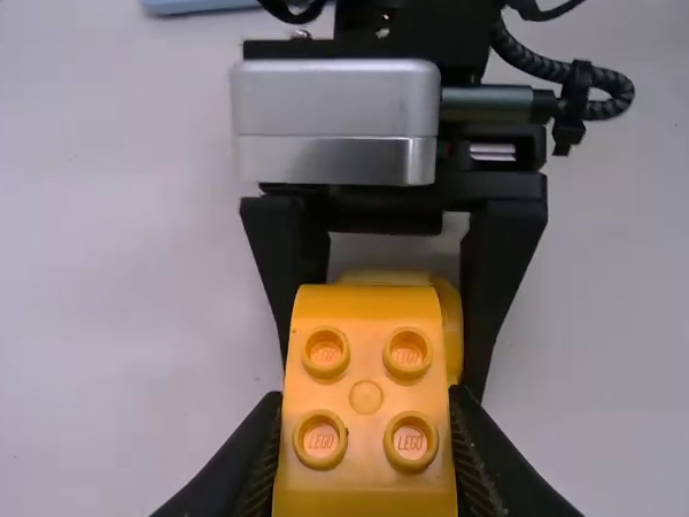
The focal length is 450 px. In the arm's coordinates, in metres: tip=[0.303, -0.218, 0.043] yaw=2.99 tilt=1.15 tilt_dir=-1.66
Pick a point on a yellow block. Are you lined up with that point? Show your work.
Yellow block: pixel (365, 444)
Going straight down, the gripper lands at: (365, 415)
Gap right in the image ~ 0.001 m
Gap up in the image ~ -0.007 m
Image right, in the arm's axes = (cos(yaw), sin(yaw)) = (cos(2.99), sin(2.99)) = (-0.989, 0.151)
Image up, in the arm's axes = (-sin(yaw), cos(yaw)) = (-0.151, -0.989)
Move = gap right * image right + gap up * image up = 0.001 * (-0.989, 0.151) + (-0.007) * (-0.151, -0.989) = (0.000, 0.007) m
Target = tip + move = (0.303, -0.218) + (0.000, 0.007) = (0.303, -0.211) m
Distance to move = sqrt(0.000**2 + 0.007**2) = 0.007 m
Lined up (within 0.02 m)? 0.007 < 0.02, so yes
